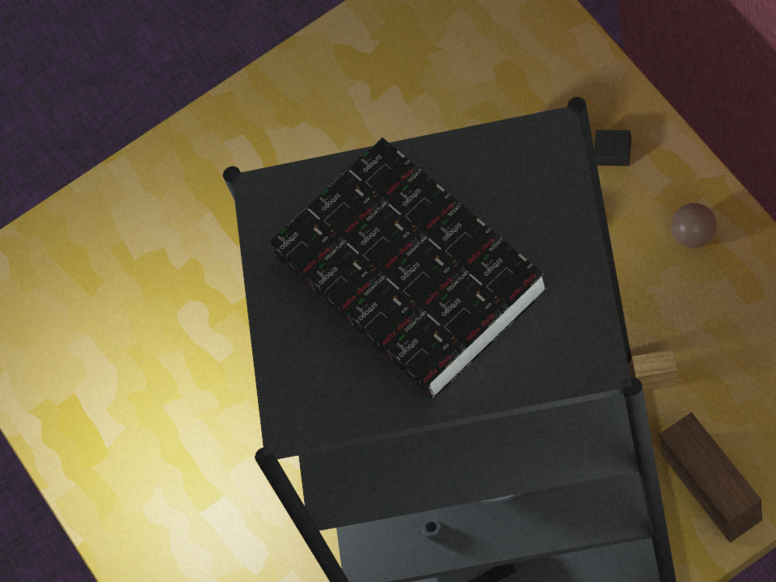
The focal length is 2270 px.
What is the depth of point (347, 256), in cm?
215.8
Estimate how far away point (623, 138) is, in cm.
288.5
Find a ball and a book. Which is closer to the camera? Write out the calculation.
Ball: at (693, 225), depth ≈ 278.3 cm
Book: at (409, 267), depth ≈ 214.2 cm
Depths: 214.2 < 278.3
Closer: book
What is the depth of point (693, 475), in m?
2.62
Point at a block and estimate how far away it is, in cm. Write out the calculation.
Location: (710, 477)
Edges: (671, 426), (750, 527)
Apparent span = √((750 − 671)² + (527 − 426)²) = 128 px
Actual span ≈ 15.0 cm
Distance = focal length × actual span ÷ apparent span = 2270 × 15.0 ÷ 128 = 266.0 cm
